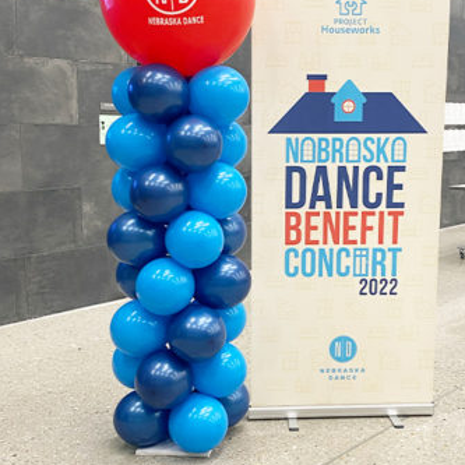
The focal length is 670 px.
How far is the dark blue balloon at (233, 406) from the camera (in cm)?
253.7
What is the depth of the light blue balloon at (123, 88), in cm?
239.6
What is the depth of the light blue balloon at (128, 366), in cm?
244.2
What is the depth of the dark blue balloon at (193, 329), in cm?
227.7
